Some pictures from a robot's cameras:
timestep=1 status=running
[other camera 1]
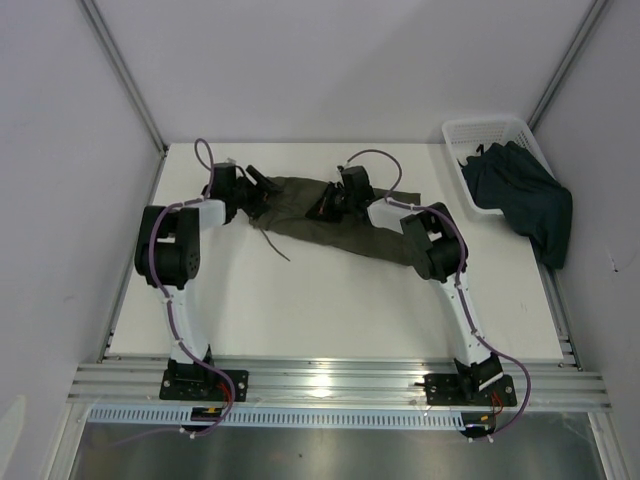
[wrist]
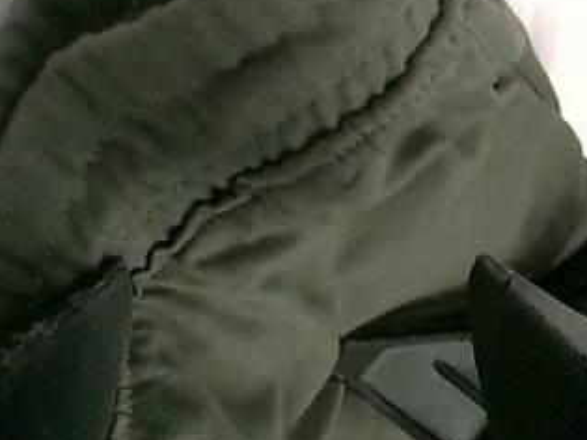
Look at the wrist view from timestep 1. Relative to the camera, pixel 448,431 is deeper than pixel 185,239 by 3.6 in.
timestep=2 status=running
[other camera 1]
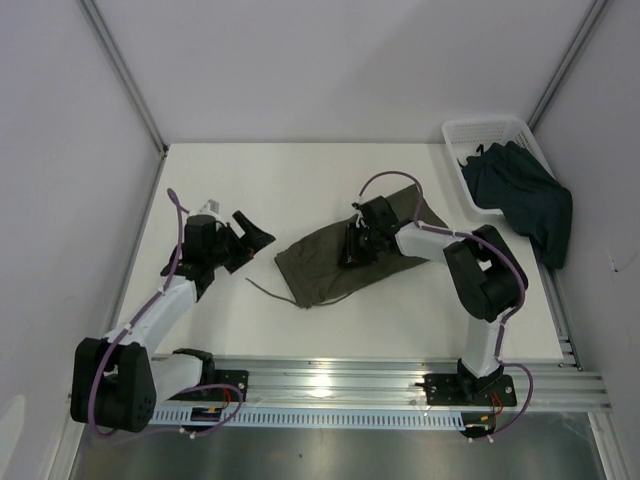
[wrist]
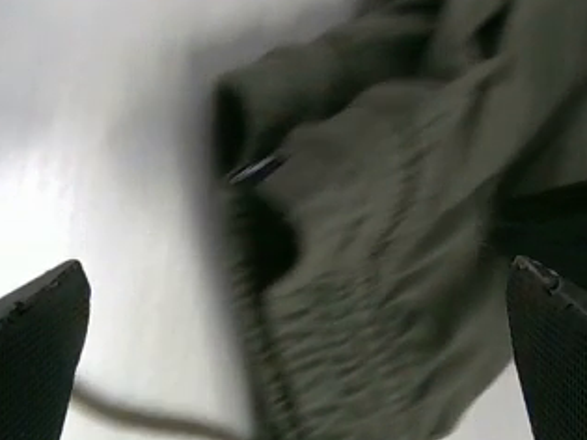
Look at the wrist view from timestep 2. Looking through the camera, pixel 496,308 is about 14.4 in away.
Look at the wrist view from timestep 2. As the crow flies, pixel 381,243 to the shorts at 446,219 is 1.8 in.
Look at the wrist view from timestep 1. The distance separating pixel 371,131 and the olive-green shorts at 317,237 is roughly 1.1 in.
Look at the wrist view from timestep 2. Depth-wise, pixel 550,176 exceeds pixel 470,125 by 2.8 in.
